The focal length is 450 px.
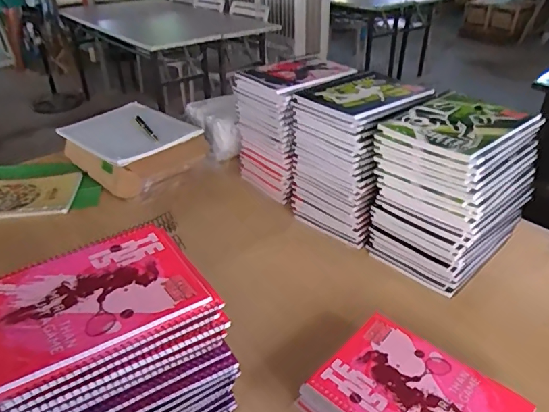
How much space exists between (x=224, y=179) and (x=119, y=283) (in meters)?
0.61

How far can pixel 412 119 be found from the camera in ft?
2.26

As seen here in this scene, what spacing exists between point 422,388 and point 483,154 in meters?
0.30

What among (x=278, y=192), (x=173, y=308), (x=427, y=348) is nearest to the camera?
(x=173, y=308)

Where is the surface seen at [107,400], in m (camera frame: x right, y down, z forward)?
(-0.150, 0.173, 0.403)

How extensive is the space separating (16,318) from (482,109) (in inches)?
27.18

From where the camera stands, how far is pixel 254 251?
79.7cm

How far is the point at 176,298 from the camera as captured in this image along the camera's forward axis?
437mm

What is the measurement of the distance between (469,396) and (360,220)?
34.9 centimetres

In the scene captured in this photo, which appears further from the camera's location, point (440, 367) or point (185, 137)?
point (185, 137)

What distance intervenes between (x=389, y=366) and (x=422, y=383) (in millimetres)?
39

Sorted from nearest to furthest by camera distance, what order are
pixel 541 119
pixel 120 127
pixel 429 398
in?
1. pixel 429 398
2. pixel 541 119
3. pixel 120 127

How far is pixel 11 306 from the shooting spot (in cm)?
43.1

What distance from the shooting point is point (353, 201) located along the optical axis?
76.6cm

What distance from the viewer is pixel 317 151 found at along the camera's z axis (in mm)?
817

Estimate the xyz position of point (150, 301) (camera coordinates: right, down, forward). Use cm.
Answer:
(-11.9, 9.2, 43.3)

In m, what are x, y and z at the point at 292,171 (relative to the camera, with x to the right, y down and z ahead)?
(0.034, -0.068, 0.881)

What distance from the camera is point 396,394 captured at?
498mm

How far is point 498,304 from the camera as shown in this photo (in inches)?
26.91

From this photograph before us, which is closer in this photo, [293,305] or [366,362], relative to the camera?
[366,362]

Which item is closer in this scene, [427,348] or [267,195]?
[427,348]

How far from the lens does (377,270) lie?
76.5cm

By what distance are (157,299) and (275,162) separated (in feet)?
1.72
